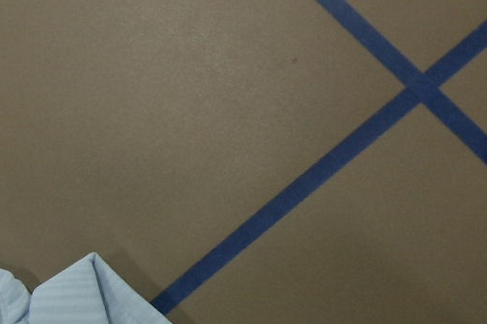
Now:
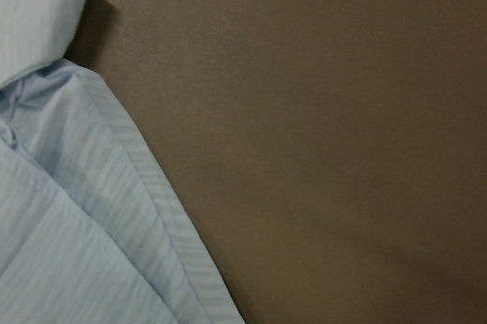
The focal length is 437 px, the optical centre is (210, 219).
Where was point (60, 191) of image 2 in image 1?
out of view
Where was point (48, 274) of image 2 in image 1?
out of view
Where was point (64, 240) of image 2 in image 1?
out of view
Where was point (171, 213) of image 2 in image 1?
out of view
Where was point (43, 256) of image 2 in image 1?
out of view
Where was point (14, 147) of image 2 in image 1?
out of view
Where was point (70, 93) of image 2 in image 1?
out of view
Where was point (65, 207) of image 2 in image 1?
out of view
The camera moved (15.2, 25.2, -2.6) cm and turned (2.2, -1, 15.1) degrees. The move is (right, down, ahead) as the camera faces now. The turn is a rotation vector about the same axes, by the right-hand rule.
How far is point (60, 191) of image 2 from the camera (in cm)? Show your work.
Same point in image 1: out of view, so can't triangulate
Depth by eye ≈ 18.5 cm
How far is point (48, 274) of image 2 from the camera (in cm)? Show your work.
Same point in image 1: out of view, so can't triangulate
Depth by eye ≈ 18.5 cm
